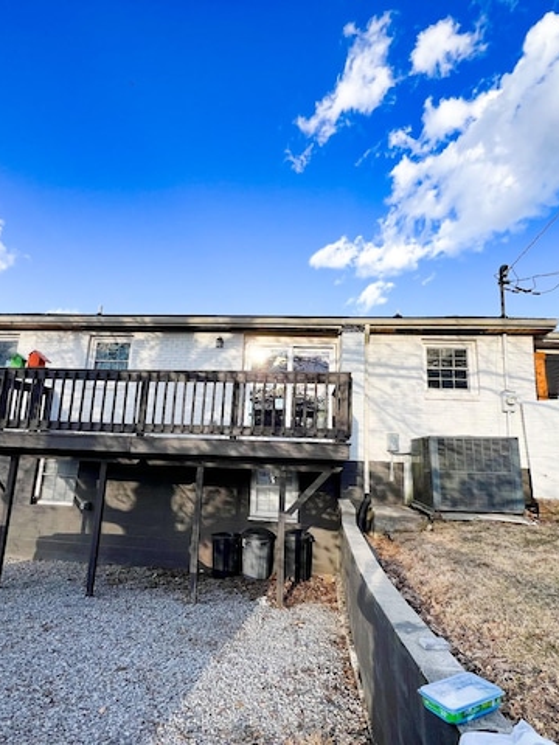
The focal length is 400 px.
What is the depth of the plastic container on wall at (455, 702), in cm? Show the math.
Endpoints: (428, 710), (498, 686)
Actual span ≈ 25.8 cm
Span in pixels = sqrt((498 - 428)^2 + (710 - 686)^2) = 74 px
Distance from the camera = focal length * actual span / span in pixels = 400 * 25.8 / 74 = 139.5 cm
